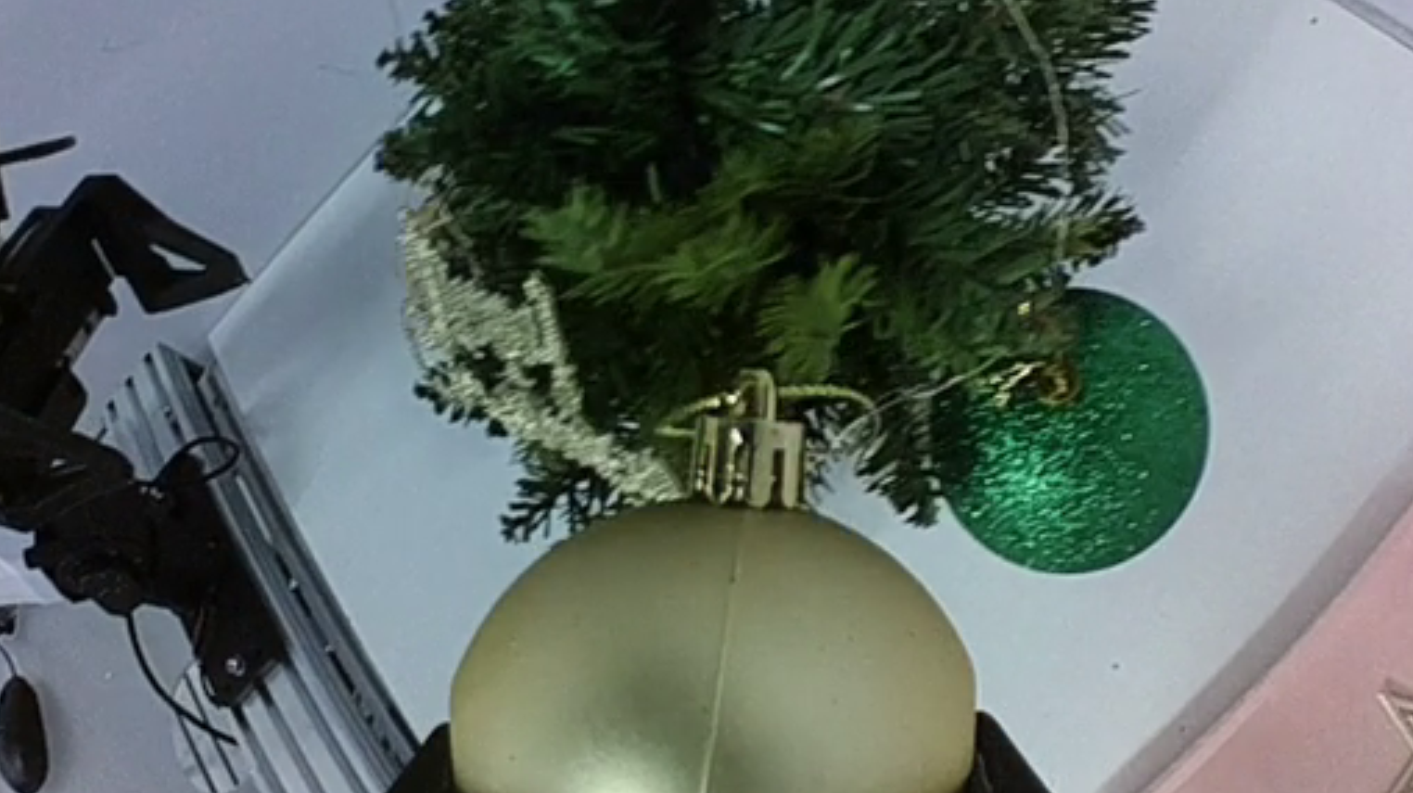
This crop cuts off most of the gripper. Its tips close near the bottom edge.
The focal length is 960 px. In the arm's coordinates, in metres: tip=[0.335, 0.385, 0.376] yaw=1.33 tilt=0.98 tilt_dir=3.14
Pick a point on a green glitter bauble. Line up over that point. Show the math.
Green glitter bauble: at (1077, 485)
Where the gripper would land: (715, 773)
Gap right in the picture ≈ 0.046 m
Gap up in the picture ≈ 0.057 m
Picture right, in the arm's axes = (cos(yaw), sin(yaw)) = (cos(1.33), sin(1.33)) = (0.238, 0.971)
Picture up, in the arm's axes = (-sin(yaw), cos(yaw)) = (-0.971, 0.238)
Move = gap right × picture right + gap up × picture up = 0.046 × (0.238, 0.971) + 0.057 × (-0.971, 0.238) = (-0.044, 0.058) m
Goal = tip + move = (0.335, 0.385) + (-0.044, 0.058) = (0.291, 0.443) m
Length of the move = √((-0.044)² + 0.058²) = 0.073 m
Already lined up (within 0.02 m)? 0.073 ≥ 0.02, so no
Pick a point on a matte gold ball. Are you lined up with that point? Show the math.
Matte gold ball: at (713, 708)
Where the gripper would land: (715, 773)
Gap right in the picture ≈ 0.010 m
Gap up in the picture ≈ 0.006 m
Picture right, in the arm's axes = (cos(yaw), sin(yaw)) = (cos(1.33), sin(1.33)) = (0.238, 0.971)
Picture up, in the arm's axes = (-sin(yaw), cos(yaw)) = (-0.971, 0.238)
Move = gap right × picture right + gap up × picture up = 0.010 × (0.238, 0.971) + 0.006 × (-0.971, 0.238) = (-0.003, 0.011) m
Goal = tip + move = (0.335, 0.385) + (-0.003, 0.011) = (0.332, 0.396) m
Length of the move = √((-0.003)² + 0.011²) = 0.011 m
Lined up (within 0.02 m)? 0.011 < 0.02, so yes
